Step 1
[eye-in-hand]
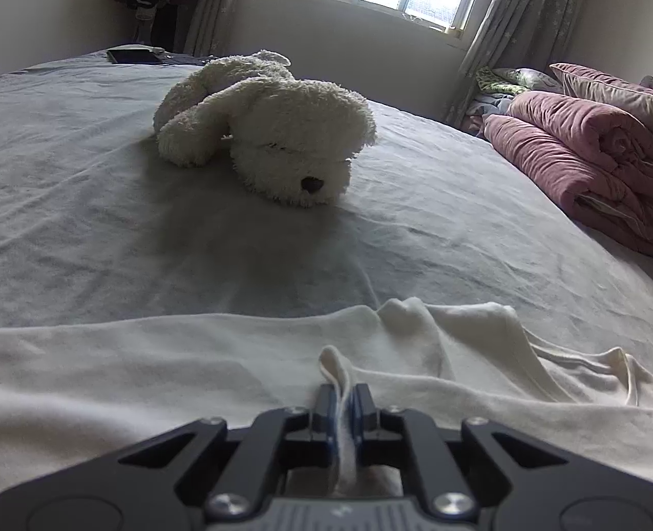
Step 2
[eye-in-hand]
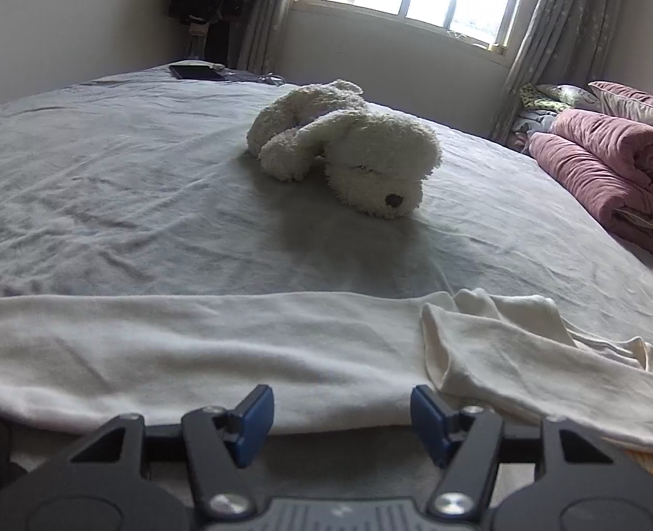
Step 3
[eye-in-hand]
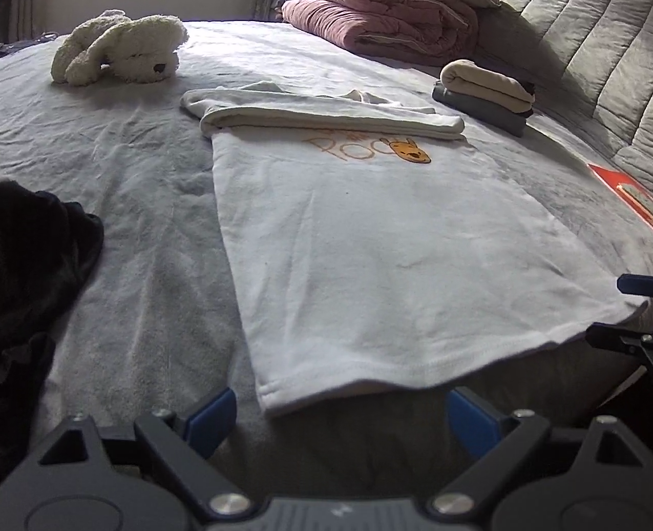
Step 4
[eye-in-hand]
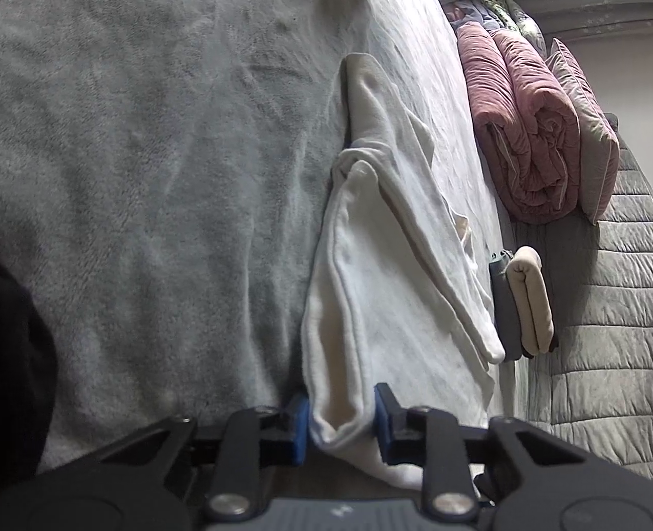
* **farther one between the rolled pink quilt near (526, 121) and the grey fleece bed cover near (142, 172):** The rolled pink quilt.
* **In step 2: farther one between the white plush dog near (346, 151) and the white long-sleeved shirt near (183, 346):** The white plush dog.
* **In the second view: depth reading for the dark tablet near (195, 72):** 119.4cm.
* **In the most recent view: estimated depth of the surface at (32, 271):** 6.8cm.
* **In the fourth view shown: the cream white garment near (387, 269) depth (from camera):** 22.5cm.
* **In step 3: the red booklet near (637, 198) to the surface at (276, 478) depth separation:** 42.7cm.
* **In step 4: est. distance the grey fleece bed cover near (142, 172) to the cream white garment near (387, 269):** 15.8cm.
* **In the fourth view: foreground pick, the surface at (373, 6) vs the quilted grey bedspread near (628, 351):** The surface at (373, 6).
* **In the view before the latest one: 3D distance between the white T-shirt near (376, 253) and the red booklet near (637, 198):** 67.0cm.
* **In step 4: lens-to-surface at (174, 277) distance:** 10.4cm.
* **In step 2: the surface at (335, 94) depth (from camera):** 48.0cm.
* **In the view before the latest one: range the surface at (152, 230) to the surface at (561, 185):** 52.9cm.
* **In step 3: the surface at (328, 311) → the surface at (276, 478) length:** 9.0cm.
